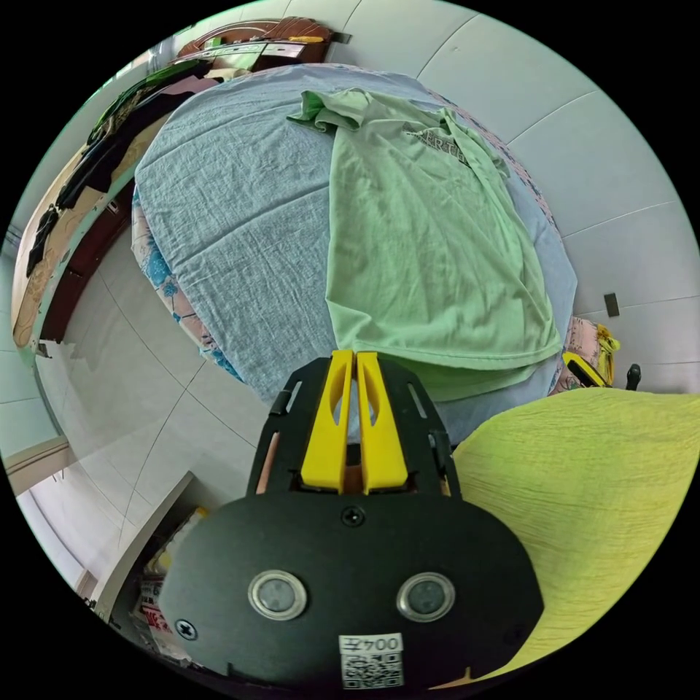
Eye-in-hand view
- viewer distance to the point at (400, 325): 382 mm.
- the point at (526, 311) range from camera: 502 mm.
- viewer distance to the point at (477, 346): 440 mm.
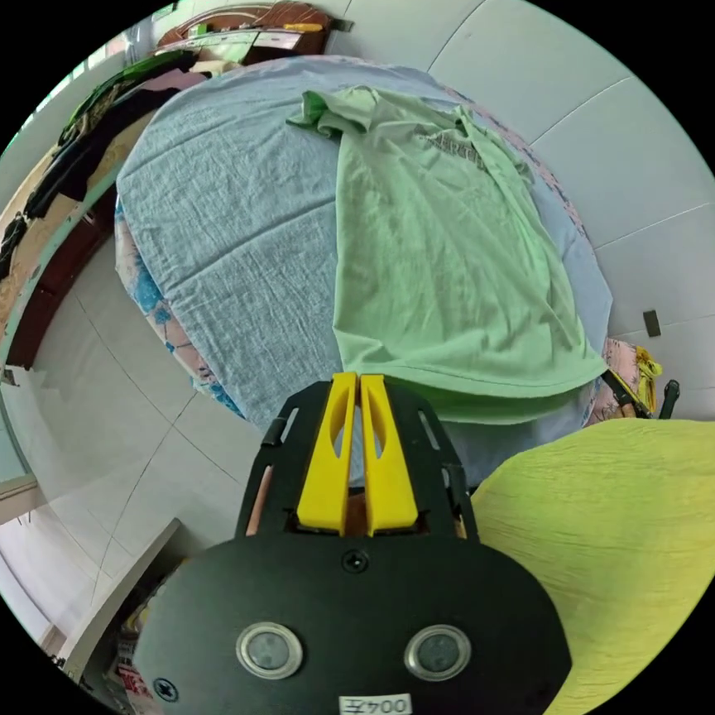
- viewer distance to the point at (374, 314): 399 mm.
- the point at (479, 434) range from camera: 435 mm.
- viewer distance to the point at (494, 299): 481 mm.
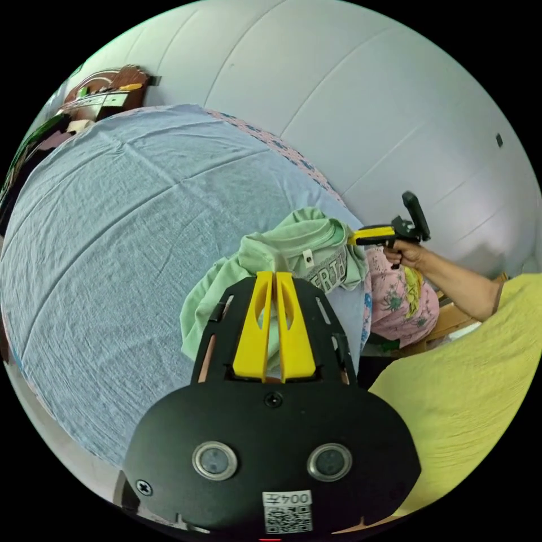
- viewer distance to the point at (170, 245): 352 mm.
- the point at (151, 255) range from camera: 318 mm.
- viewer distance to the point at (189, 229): 396 mm.
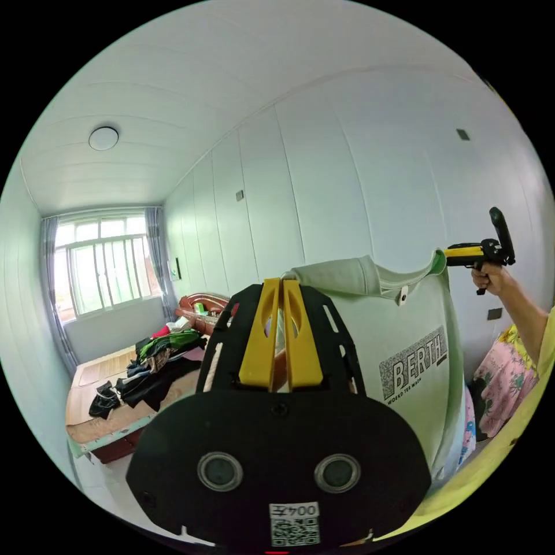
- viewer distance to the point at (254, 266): 2639 mm.
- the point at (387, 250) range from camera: 1497 mm.
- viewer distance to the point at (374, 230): 1522 mm.
